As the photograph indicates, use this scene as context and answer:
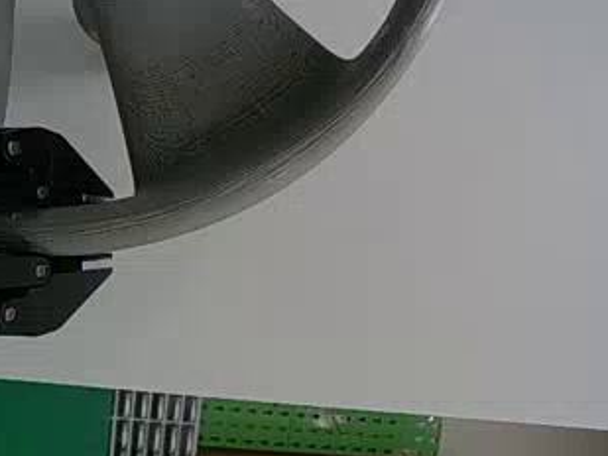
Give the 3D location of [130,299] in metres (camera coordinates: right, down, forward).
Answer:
(-0.144, 0.060, 0.346)

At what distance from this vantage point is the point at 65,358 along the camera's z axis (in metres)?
0.342

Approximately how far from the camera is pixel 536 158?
0.386m

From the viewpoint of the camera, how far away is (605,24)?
38.6 cm

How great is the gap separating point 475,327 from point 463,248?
0.073 m

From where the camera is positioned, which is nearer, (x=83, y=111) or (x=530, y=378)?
(x=83, y=111)

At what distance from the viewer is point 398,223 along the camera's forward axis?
37.3 centimetres

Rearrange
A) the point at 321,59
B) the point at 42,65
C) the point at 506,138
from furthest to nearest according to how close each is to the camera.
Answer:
1. the point at 506,138
2. the point at 42,65
3. the point at 321,59

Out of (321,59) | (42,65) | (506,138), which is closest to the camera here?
(321,59)

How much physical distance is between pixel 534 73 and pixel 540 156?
0.072m

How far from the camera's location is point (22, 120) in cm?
32.4

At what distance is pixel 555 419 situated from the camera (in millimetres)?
408

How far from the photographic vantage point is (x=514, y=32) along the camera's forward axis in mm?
375

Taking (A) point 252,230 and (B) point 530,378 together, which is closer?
(A) point 252,230

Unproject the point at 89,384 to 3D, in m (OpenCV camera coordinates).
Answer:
(-0.181, 0.132, 0.347)

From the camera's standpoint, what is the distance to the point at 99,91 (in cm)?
33.1

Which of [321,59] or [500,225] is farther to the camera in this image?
[500,225]

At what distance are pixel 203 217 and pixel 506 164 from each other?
0.335m

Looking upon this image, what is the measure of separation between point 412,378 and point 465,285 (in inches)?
3.77

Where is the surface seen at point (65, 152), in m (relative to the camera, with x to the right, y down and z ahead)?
(-0.072, -0.023, 0.124)

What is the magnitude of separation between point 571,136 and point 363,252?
0.216 m

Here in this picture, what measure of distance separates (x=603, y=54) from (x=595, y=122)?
60 millimetres

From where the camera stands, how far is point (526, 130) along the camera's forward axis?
0.383 m
